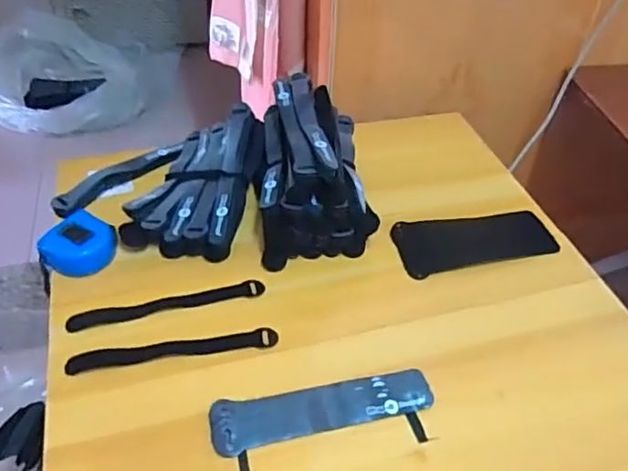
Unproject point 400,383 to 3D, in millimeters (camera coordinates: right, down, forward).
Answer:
(83, 142, 555)

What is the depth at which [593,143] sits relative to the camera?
1.159 metres

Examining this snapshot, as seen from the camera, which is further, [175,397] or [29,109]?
[29,109]

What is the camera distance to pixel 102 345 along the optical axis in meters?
0.589

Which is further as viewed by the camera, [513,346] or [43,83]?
[43,83]

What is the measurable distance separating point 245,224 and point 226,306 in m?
0.123

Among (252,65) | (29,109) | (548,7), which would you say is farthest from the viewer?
(29,109)

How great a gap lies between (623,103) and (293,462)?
0.769m

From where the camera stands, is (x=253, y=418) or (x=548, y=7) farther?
(x=548, y=7)

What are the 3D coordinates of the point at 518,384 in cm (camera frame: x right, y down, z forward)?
(19.6, 14.3, 54.7)

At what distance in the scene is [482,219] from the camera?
724mm

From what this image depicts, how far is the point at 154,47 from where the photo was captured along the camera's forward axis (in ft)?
6.671

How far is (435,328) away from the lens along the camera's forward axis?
1.974 feet

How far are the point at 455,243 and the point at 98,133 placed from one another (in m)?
1.305

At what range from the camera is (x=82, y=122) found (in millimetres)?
1656

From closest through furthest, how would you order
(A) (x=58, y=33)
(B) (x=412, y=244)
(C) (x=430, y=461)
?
(C) (x=430, y=461), (B) (x=412, y=244), (A) (x=58, y=33)

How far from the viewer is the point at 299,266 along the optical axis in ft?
2.189

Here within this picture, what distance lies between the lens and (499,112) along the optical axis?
40.97 inches

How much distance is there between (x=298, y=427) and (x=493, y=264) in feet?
1.000

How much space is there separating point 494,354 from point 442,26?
559 mm

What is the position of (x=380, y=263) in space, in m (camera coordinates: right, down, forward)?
(0.077, 0.032, 0.676)

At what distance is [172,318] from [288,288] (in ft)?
0.413

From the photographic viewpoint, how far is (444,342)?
58.8 centimetres
